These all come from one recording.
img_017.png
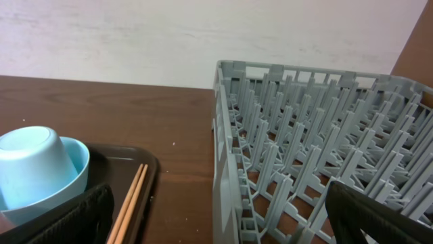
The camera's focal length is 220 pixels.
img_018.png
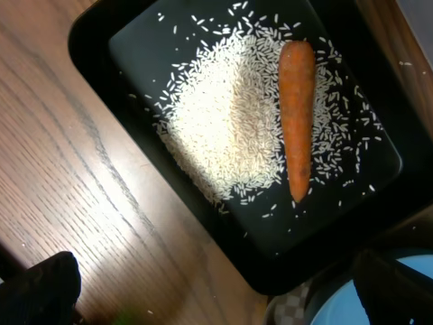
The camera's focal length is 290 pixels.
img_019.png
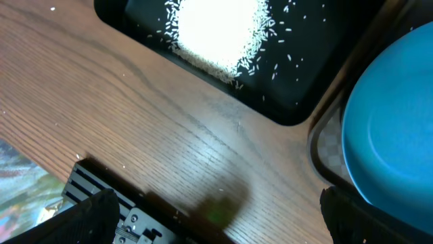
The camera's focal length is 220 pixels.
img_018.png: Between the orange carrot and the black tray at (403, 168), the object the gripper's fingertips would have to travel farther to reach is the black tray.
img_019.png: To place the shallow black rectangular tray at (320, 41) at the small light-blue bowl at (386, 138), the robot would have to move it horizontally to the right in the image.
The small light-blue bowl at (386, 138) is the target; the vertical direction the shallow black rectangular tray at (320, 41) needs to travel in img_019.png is down.
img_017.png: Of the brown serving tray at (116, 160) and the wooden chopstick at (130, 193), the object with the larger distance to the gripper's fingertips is the brown serving tray.
